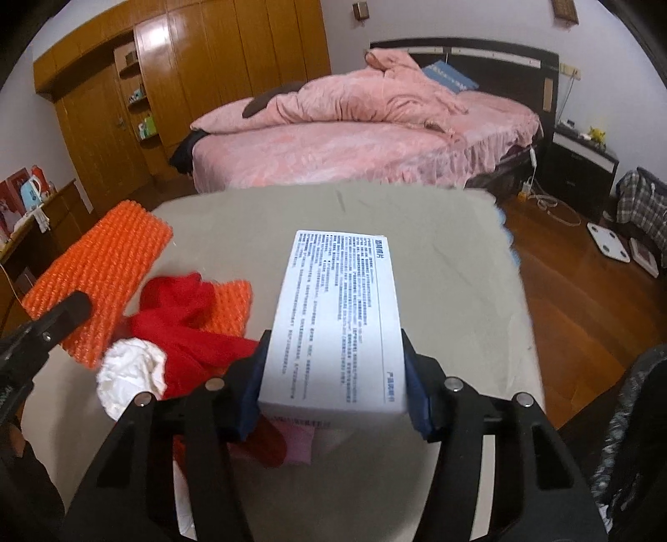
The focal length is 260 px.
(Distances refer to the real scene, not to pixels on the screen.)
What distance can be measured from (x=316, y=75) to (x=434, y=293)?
11.628ft

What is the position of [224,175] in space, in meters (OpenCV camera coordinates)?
(-0.312, -0.278, 0.640)

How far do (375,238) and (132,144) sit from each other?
11.660 ft

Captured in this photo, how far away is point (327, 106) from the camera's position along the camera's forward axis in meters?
0.816

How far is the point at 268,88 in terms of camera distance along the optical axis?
239.2 centimetres

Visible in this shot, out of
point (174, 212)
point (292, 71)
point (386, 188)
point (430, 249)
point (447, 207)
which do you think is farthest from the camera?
point (292, 71)

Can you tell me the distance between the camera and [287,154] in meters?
0.617

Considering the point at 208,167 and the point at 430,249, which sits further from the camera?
the point at 208,167

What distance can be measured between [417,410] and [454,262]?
16.1 cm

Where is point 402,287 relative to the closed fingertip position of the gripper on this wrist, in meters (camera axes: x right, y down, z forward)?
(0.051, -0.026, 0.062)

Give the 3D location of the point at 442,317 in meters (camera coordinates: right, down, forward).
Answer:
(0.076, 0.031, 0.166)

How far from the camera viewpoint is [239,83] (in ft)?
7.079

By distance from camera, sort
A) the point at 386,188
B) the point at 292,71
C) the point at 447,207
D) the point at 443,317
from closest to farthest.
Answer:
the point at 443,317
the point at 447,207
the point at 386,188
the point at 292,71

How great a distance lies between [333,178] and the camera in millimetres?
511

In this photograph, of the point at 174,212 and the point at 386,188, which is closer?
the point at 386,188

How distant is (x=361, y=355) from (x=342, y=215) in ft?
0.666

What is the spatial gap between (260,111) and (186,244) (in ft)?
3.268

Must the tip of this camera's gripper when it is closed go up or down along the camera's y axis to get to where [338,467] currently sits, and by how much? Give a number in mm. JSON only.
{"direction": "down", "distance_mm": 66}

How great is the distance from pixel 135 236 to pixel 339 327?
16.3 centimetres

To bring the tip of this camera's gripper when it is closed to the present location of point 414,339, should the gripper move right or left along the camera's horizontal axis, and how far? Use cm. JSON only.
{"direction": "right", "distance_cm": 5.1}

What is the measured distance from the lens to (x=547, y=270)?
2.576 ft

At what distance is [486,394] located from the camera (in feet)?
0.398

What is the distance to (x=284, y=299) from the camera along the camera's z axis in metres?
0.111

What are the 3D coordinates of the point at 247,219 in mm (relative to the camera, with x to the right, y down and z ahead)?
(-107, -66, 297)

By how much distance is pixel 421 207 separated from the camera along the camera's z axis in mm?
267

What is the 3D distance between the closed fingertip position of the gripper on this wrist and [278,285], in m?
0.098

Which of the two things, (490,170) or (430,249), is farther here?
(490,170)
